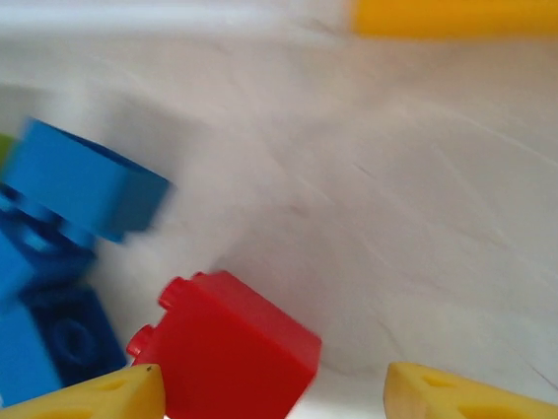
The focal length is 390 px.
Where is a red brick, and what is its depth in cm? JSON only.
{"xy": [229, 360], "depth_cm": 9.0}
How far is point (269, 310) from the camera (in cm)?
11.3
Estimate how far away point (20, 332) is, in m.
0.103
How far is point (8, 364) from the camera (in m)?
0.103
